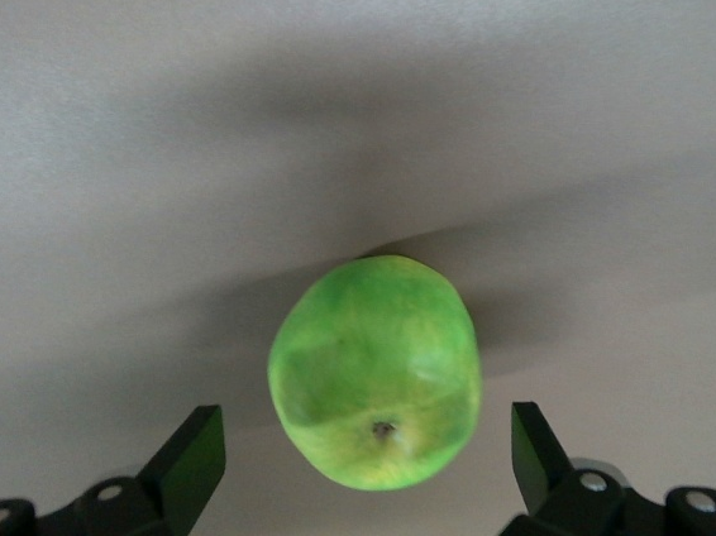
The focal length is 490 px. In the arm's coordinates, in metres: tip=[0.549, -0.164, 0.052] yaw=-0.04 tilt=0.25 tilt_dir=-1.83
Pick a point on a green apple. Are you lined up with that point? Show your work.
Green apple: pixel (376, 377)
Spot straight below the gripper: (367, 412)
Gap right in the image ≈ 0.003 m
Gap up in the image ≈ 0.014 m
Image right, in the arm's axes = (cos(yaw), sin(yaw)) = (cos(-0.04), sin(-0.04)) = (0.999, -0.040)
Image up, in the arm's axes = (-sin(yaw), cos(yaw)) = (0.040, 0.999)
Move = gap right × image right + gap up × image up = 0.003 × (0.999, -0.040) + 0.014 × (0.040, 0.999) = (0.004, 0.014) m
Target = tip + move = (0.549, -0.164) + (0.004, 0.014) = (0.553, -0.150) m
Distance to move = √(0.004² + 0.014²) = 0.015 m
Lined up (within 0.02 m)? 0.015 < 0.02, so yes
